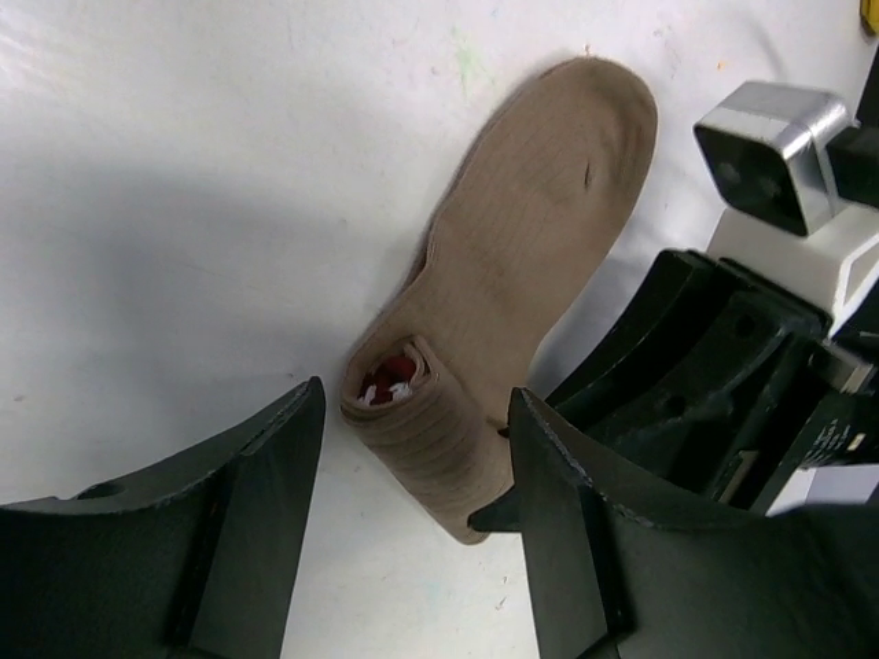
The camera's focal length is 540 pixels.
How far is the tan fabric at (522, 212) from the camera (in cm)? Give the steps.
Real size ~ 16.8 cm
Endpoints: (404, 483), (590, 59)
Apparent size = sqrt((590 - 404)**2 + (483 - 59)**2) = 463 px
Depth = focal length * real size / apparent size = 540 * 16.8 / 463 = 19.6 cm
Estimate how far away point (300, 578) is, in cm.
18.8
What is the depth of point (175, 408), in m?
0.144
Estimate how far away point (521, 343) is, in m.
0.219
